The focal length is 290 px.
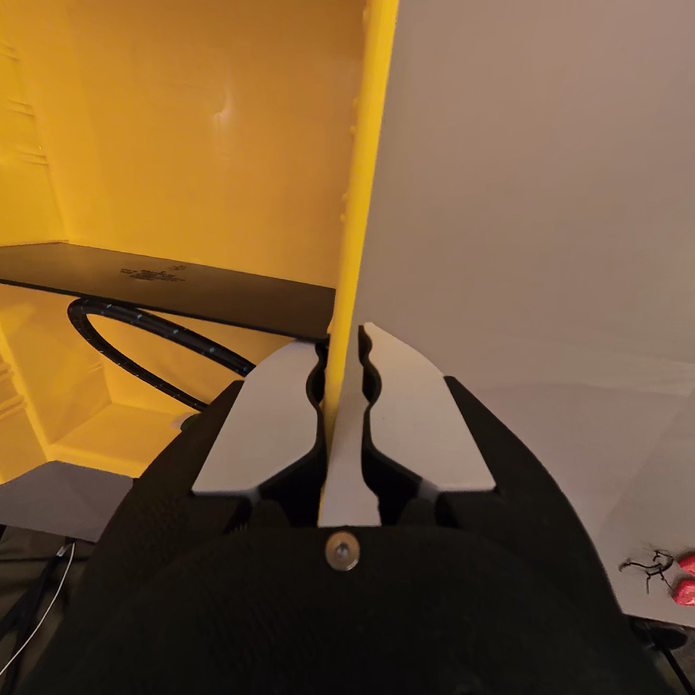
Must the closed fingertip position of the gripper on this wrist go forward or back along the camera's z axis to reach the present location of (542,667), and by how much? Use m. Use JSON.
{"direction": "back", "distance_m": 0.106}

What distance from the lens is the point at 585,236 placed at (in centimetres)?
15.2

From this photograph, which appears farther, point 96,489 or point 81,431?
point 96,489

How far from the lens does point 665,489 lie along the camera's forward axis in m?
0.25

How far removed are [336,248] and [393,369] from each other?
0.09 metres

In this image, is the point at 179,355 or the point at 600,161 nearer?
the point at 600,161

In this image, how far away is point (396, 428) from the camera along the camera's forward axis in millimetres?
78

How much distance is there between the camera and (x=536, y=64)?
0.13 m

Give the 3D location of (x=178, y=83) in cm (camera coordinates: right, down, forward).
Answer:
(-8.3, -13.0, 14.4)

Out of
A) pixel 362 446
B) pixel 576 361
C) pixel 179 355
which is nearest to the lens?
pixel 362 446

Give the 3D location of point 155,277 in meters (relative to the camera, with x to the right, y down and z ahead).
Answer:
(-0.097, -0.035, 0.147)

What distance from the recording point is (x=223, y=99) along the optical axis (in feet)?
0.47

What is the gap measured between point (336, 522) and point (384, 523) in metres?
0.05

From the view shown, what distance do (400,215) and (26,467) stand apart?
285 mm

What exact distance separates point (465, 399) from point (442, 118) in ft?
0.45

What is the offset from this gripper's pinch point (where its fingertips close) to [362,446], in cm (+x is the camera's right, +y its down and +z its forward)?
(0.5, 3.3, -6.8)

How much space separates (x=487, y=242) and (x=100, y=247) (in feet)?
0.77

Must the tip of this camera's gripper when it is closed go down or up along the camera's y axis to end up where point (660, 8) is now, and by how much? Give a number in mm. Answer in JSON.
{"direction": "up", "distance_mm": 127}

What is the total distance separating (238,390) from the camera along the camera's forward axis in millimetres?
91

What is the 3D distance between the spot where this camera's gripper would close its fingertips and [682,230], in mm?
176

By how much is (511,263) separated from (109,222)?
0.784ft

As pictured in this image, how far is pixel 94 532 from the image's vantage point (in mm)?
349

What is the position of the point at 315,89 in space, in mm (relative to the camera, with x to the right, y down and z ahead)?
(-15, -122, 138)

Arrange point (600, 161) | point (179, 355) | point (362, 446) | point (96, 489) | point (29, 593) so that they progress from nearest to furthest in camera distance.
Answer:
point (362, 446)
point (600, 161)
point (179, 355)
point (96, 489)
point (29, 593)

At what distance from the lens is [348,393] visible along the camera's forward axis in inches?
8.43

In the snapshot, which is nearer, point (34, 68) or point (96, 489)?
point (34, 68)

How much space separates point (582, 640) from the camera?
0.135 ft
